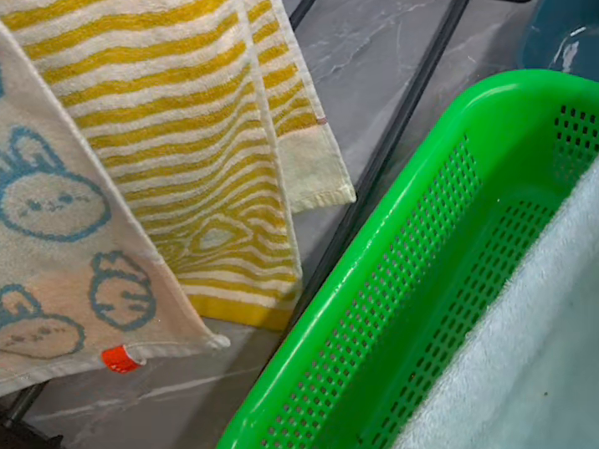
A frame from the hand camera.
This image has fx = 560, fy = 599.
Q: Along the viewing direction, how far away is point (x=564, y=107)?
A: ~39.1cm
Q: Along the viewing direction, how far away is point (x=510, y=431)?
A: ~26.9cm
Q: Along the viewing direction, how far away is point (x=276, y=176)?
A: ~38.5cm
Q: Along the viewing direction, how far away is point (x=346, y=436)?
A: ~39.9cm
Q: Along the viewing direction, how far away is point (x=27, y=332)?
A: ~33.3cm
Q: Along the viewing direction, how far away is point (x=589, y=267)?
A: ~25.6cm
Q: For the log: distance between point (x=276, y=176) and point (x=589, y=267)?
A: ~20.7cm
